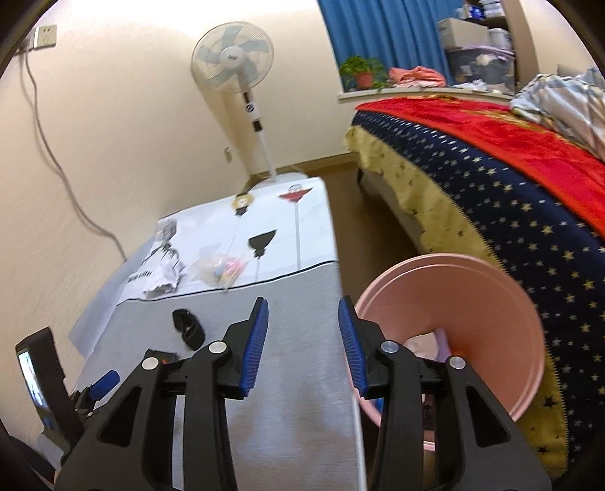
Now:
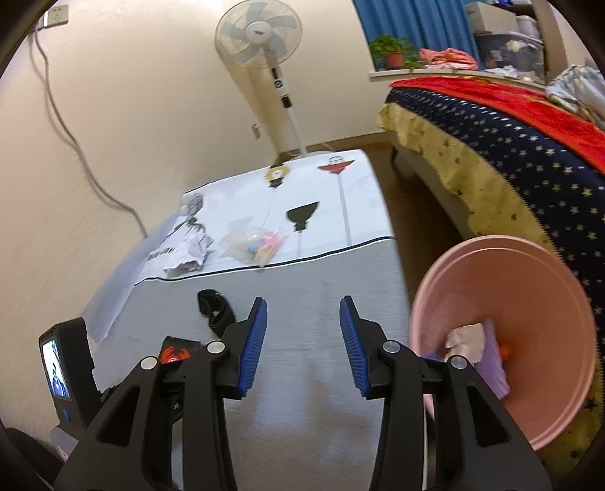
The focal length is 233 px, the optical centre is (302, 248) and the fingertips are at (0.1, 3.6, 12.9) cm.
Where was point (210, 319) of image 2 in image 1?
[183, 334]
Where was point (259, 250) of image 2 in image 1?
[224, 274]
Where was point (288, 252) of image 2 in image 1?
[248, 275]
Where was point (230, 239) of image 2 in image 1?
[200, 265]
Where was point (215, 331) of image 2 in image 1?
[188, 343]
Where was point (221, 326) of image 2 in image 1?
[193, 339]
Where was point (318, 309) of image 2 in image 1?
[271, 324]
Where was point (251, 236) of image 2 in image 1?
[217, 262]
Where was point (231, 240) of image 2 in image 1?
[200, 265]
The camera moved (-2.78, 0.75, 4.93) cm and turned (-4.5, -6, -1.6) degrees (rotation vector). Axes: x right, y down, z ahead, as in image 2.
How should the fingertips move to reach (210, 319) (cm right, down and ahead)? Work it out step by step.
Same point in image 1: (183, 334)
Lens distortion: too large to triangulate
Depth by eye ≈ 23.2 cm
Right of the camera ≈ -10.0 cm
Down from the camera ≈ 7.8 cm
From the fingertips = (right, down, depth) - fingertips = (-10.0, 7.8, 23.2) - (0.1, 3.6, 12.9) = (-10.1, 4.2, 10.3) cm
Would closing now pinch that exact spot? no
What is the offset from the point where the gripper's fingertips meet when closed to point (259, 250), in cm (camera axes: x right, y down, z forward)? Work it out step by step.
Same point in image 1: (224, 274)
Lens distortion: small
With the camera's turn undone = (224, 274) rotated by (4.5, 6, 1.6) degrees = (250, 253)
Shift in x = 250 - 259 = -9 px, too small to triangulate
Depth by eye ≈ 31.6 cm
Right of the camera = (x - centre x) * depth / focal length = (259 - 302) * 31.6 / 233 = -5.8 cm
Down from the camera = (y - centre y) * depth / focal length = (250 - 248) * 31.6 / 233 = 0.3 cm
From the fingertips = (right, down, depth) - fingertips = (-5.8, 0.3, 31.6) - (0.1, 3.6, 12.9) = (-5.9, -3.3, 18.7) cm
Would closing now pinch that exact spot? no
